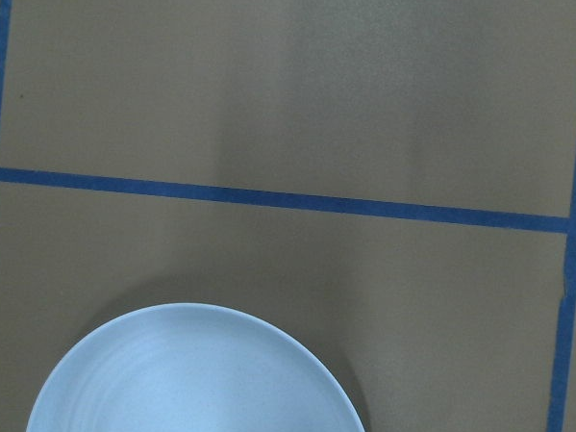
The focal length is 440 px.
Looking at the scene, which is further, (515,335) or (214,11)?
(214,11)

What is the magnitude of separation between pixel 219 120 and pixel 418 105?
133 millimetres

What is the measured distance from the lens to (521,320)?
0.281 meters

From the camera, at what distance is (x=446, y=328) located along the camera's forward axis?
11.30 inches

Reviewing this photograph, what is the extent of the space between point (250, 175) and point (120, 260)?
4.31 inches

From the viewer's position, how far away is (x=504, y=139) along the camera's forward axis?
0.282m

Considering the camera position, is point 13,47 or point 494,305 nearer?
point 494,305

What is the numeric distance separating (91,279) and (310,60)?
0.214 metres

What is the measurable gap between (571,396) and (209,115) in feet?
0.980

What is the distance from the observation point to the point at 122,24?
31.2cm

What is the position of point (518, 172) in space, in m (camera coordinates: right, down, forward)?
(0.147, -0.028, 0.281)

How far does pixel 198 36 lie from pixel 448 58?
0.167m

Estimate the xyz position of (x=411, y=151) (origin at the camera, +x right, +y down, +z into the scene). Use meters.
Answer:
(0.080, -0.042, 0.289)

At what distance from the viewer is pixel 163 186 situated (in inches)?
12.16

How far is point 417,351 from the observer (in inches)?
11.40

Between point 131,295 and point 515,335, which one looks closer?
point 515,335

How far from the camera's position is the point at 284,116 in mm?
299

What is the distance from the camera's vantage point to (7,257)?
323mm

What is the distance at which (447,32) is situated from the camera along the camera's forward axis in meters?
0.286

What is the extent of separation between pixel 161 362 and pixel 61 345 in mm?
79

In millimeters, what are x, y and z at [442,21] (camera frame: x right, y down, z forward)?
(100, -125, 286)
